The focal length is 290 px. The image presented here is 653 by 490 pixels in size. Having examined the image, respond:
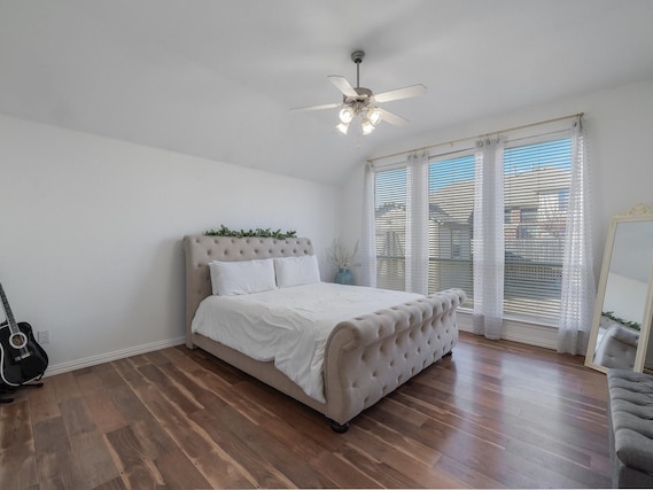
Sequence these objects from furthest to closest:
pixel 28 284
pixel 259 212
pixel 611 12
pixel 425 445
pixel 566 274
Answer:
pixel 259 212 > pixel 566 274 > pixel 28 284 > pixel 611 12 > pixel 425 445

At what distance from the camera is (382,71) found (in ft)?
9.03

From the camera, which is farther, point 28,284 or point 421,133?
point 421,133

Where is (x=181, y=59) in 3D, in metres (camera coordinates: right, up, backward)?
(-1.25, 1.61, -2.49)

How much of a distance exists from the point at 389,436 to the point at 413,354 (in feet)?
2.40

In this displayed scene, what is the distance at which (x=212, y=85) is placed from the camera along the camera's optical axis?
2.87 metres

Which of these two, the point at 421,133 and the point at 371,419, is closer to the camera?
the point at 371,419

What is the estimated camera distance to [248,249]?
12.8ft

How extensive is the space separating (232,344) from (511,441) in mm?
2225

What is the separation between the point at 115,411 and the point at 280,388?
1209mm

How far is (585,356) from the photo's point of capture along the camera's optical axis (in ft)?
10.2

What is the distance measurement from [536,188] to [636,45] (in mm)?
1447

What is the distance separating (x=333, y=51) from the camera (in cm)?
244

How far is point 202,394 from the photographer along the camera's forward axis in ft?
7.76

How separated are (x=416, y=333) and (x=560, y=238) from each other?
2.29 meters

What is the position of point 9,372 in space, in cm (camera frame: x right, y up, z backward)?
(-249, -100, -224)

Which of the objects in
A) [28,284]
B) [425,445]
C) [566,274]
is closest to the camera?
[425,445]

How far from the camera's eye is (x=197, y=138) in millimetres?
3405

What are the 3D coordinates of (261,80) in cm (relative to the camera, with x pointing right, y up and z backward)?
(-66, 163, -288)

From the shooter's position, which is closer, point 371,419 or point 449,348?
point 371,419

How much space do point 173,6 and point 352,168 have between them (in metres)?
3.64

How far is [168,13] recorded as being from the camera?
2.02 meters

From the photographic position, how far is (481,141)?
3.81 m
